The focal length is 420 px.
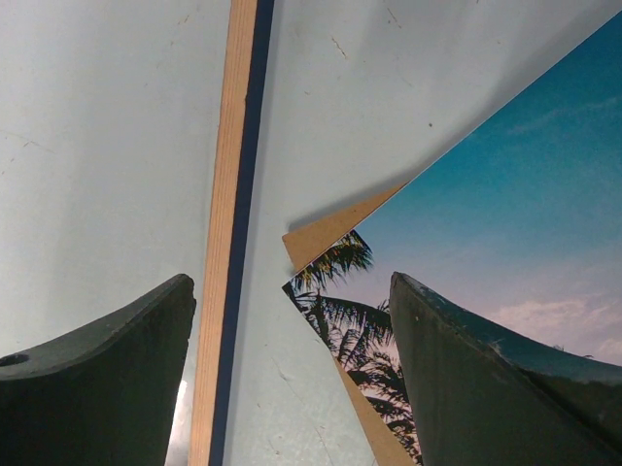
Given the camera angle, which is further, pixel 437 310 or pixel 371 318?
pixel 371 318

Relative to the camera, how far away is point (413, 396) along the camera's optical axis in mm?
121

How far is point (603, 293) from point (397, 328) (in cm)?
10.8

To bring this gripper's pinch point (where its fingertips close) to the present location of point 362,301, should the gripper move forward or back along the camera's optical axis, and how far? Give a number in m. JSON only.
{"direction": "forward", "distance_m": 0.071}

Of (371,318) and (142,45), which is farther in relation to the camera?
(142,45)

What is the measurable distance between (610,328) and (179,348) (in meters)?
0.181

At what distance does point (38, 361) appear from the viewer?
0.233 ft

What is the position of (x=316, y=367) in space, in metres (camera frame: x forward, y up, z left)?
(0.238, -0.077, -0.003)

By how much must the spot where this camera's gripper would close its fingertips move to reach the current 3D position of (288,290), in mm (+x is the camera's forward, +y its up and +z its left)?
(85, -15, 6)

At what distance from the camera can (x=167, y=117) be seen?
0.820 ft

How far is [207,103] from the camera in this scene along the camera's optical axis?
0.786ft

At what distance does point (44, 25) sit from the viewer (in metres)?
0.273

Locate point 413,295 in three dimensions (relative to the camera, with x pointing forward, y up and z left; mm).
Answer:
(121, -18, -29)

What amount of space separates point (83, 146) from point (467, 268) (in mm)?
252

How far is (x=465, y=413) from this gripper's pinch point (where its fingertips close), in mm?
77

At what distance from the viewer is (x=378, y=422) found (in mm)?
226

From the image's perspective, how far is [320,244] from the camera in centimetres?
22.5

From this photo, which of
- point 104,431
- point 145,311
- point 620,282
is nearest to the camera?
point 104,431

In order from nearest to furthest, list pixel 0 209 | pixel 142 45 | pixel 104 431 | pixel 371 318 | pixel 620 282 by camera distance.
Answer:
pixel 104 431 < pixel 620 282 < pixel 371 318 < pixel 142 45 < pixel 0 209

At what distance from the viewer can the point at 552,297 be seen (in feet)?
0.629

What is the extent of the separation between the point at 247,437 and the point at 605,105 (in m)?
0.258

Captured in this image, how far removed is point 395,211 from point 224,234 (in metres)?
0.099

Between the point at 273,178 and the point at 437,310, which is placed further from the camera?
the point at 273,178

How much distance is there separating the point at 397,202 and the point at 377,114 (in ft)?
0.148

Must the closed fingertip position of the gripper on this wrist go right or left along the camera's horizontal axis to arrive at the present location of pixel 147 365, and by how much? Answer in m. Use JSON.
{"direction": "left", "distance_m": 0.032}

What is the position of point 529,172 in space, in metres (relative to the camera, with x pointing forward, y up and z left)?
(0.188, 0.027, -0.096)

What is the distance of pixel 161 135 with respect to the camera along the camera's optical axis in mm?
253
